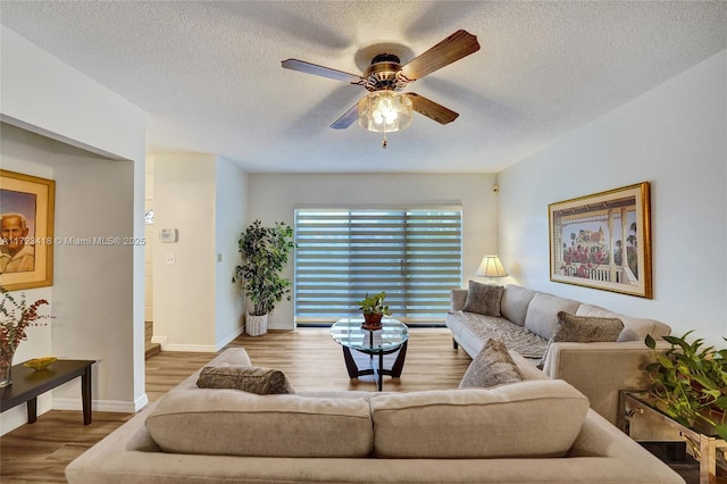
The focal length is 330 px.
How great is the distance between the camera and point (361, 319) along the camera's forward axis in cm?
380

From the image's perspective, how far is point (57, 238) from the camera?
8.54 feet

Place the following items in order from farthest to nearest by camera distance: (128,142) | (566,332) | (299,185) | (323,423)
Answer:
(299,185), (128,142), (566,332), (323,423)

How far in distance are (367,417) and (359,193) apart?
429cm

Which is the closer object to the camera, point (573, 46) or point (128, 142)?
point (573, 46)

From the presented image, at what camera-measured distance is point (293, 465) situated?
95cm

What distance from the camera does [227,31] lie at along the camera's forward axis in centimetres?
169

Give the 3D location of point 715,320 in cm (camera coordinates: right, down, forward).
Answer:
(210, 47, 194)

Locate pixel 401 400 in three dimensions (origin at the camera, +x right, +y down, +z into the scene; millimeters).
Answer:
(128, 534, 1098)

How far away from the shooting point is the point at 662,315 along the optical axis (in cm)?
229

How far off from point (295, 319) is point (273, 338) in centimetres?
59

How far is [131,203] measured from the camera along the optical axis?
2.59 metres

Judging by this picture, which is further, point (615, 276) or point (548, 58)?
point (615, 276)

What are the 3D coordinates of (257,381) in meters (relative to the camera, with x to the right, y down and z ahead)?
(-0.40, 0.53, 1.24)

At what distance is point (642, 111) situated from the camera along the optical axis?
2.43m

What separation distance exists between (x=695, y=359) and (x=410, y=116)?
1.98 m

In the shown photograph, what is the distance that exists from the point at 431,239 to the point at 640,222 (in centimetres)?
291

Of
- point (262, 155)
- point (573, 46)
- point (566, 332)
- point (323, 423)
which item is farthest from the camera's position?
point (262, 155)

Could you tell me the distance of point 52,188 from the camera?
2574 millimetres

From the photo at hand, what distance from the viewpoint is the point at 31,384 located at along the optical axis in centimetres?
209

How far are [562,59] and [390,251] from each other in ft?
11.6

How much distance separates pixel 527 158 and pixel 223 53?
3.68 meters

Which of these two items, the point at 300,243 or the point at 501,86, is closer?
the point at 501,86
